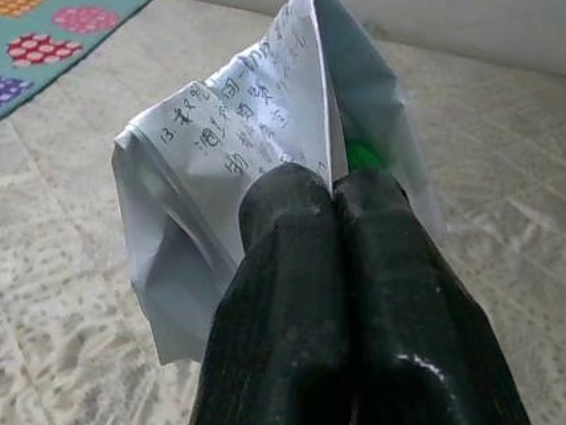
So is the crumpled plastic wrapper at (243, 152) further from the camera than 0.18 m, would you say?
No
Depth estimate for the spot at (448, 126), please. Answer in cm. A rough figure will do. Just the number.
91
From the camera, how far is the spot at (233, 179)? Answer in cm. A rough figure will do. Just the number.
13
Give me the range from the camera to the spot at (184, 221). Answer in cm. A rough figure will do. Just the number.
13
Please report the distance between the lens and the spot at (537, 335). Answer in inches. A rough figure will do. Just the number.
23
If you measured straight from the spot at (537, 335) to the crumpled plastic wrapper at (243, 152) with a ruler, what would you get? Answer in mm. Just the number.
569
